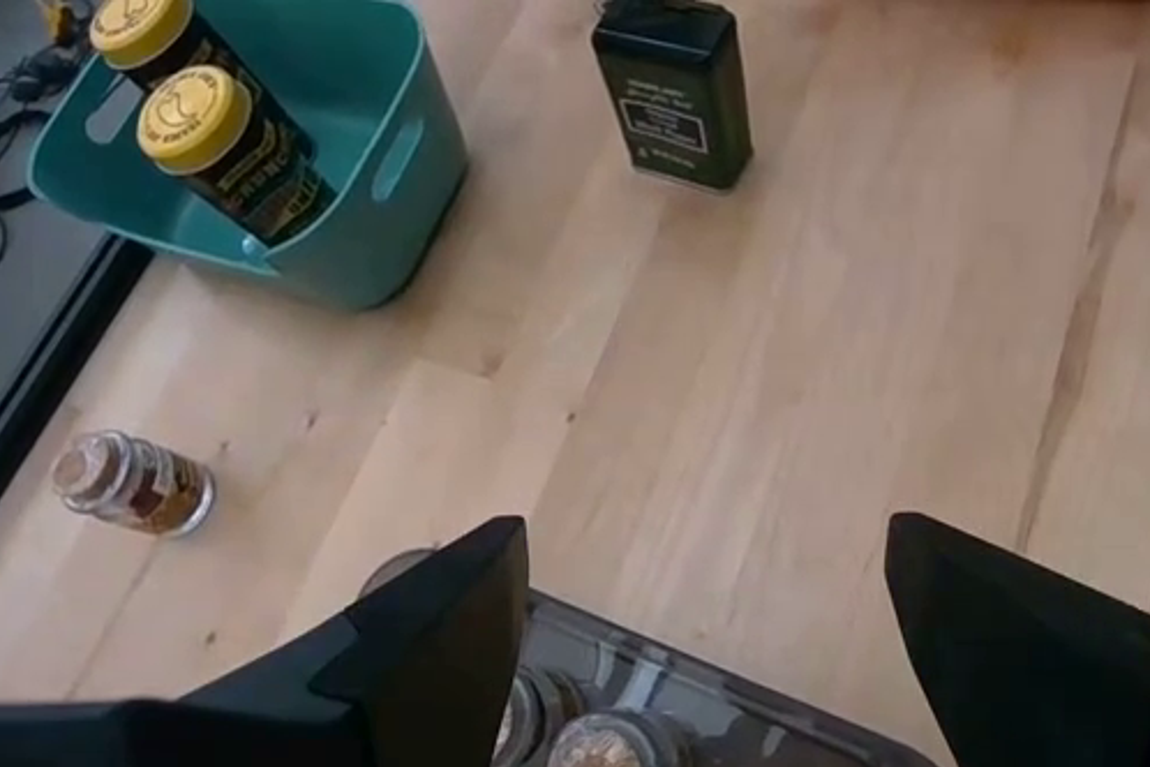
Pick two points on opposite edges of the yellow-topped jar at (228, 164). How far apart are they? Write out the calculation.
True span ≈ 4.8 cm
Endpoints: (204, 194), (271, 112)
Span in pixels = √((271 − 204)² + (194 − 112)²) = 106 px
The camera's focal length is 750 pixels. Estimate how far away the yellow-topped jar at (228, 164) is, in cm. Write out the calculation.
Depth = focal length × true span ÷ span in pixels = 750 × 4.8 ÷ 106 = 34.0 cm
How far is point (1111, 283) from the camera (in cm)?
30.5
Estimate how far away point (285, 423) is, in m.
0.381
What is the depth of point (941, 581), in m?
0.089
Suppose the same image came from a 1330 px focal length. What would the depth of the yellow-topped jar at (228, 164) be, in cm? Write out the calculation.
Depth = focal length × true span ÷ span in pixels = 1330 × 4.8 ÷ 106 = 60.2 cm
